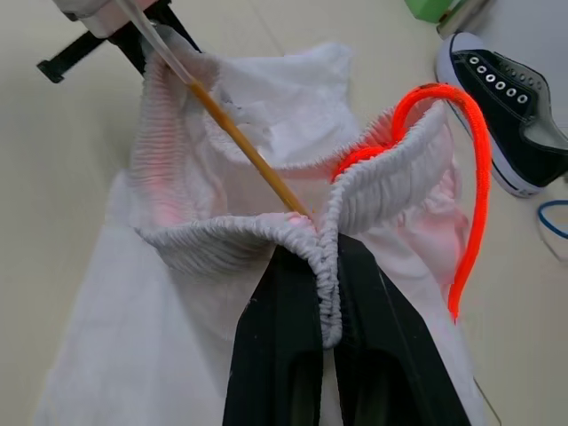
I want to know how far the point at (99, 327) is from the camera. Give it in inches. 8.4in.
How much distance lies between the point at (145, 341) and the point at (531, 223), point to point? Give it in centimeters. Roughly 43.9cm in a straight line.
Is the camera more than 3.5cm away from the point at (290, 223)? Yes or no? Yes
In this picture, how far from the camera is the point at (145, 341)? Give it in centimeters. That's 21.8cm.
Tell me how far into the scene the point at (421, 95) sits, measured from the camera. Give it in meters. It's 0.108m away.
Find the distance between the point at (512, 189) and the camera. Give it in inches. The depth is 16.7in.
